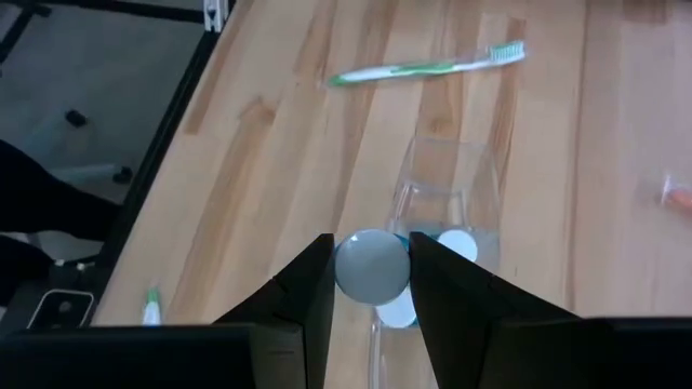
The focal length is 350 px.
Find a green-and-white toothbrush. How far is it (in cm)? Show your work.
Location: (503, 54)
Edges: (335, 85), (524, 50)
Apparent size = sqrt((524 - 335)^2 + (85 - 50)^2) = 192 px
Physical size: about 18.3 cm
Distance = focal length * physical size / apparent size = 350 * 18.3 / 192 = 33.4 cm
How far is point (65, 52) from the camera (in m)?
1.57
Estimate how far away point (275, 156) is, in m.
0.33
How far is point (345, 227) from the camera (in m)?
0.30
